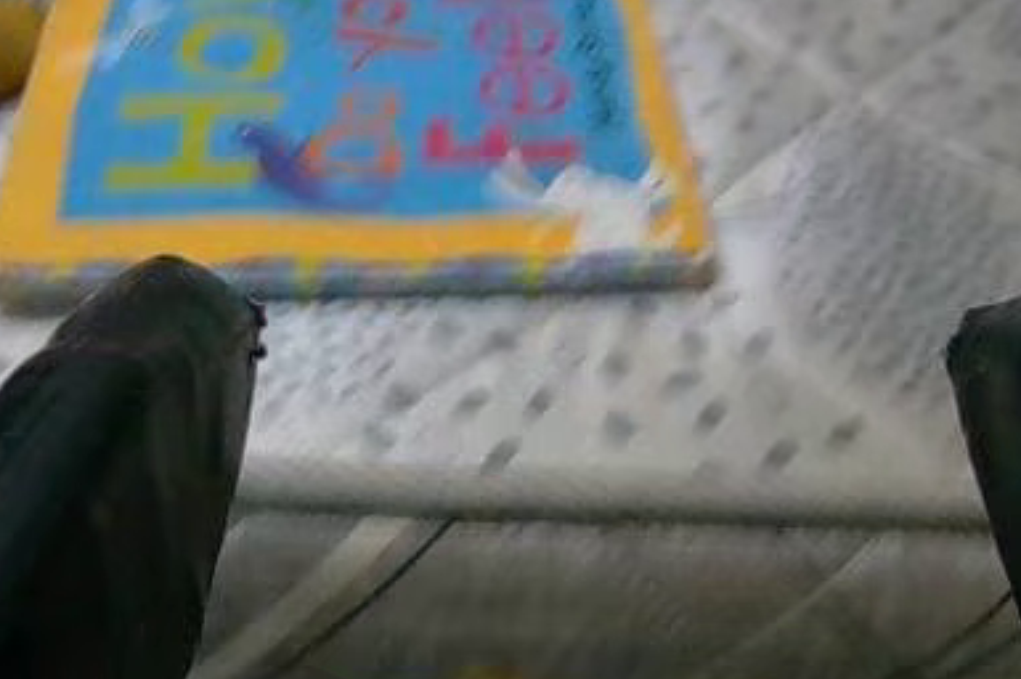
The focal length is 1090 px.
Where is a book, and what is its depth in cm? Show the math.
Position in the image: (351, 96)
Edge pixels: (18, 103), (668, 79)
Apparent span = √((668 − 18)² + (103 − 79)²) = 650 px
Actual span ≈ 19.0 cm
Depth = focal length × actual span / apparent span = 1090 × 19.0 / 650 = 31.9 cm
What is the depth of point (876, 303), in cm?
28.4
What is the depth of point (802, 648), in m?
0.249
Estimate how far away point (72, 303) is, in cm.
27.5
